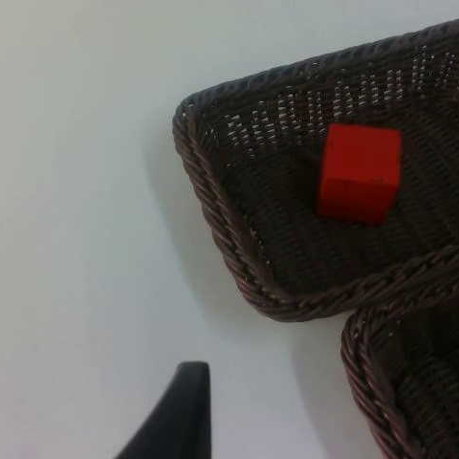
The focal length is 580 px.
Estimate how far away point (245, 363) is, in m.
0.399
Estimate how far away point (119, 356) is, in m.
0.400
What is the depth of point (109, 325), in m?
0.411
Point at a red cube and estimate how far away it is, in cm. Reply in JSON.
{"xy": [360, 164], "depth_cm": 39.9}
